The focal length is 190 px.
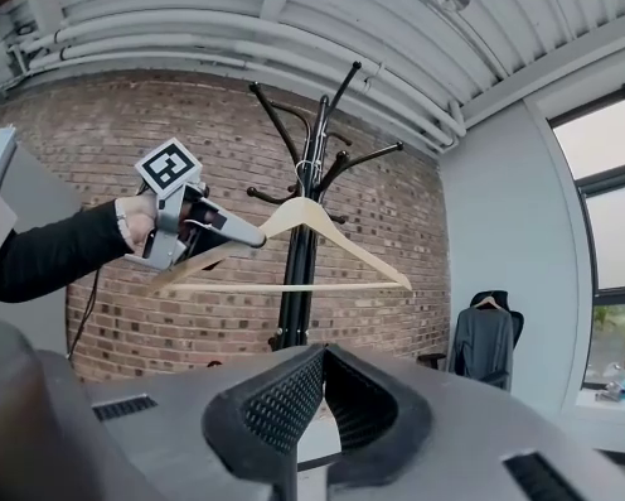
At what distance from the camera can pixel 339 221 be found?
48.6 cm

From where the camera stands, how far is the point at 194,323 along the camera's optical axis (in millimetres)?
819

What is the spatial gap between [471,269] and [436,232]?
0.456m

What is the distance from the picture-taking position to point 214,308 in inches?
33.95

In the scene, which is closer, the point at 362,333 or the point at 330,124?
the point at 362,333

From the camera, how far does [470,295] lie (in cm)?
132.1

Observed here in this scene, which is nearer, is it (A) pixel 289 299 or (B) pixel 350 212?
(A) pixel 289 299

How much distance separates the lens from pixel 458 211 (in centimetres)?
149.0

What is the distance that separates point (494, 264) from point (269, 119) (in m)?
1.996

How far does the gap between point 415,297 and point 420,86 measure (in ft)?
6.101

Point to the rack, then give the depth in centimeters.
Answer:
(299, 313), 32.0 centimeters

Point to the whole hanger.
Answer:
[299,215]

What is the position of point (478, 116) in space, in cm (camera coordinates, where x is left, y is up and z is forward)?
(-150.1, 122.8, 114.4)

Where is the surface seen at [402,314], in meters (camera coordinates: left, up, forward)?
(-0.649, -0.474, 1.261)

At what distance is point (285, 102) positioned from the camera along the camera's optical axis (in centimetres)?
113.2

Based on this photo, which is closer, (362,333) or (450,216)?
(362,333)

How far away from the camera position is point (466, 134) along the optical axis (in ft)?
4.460

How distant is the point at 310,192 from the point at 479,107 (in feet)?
6.759

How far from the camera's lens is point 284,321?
0.315 m
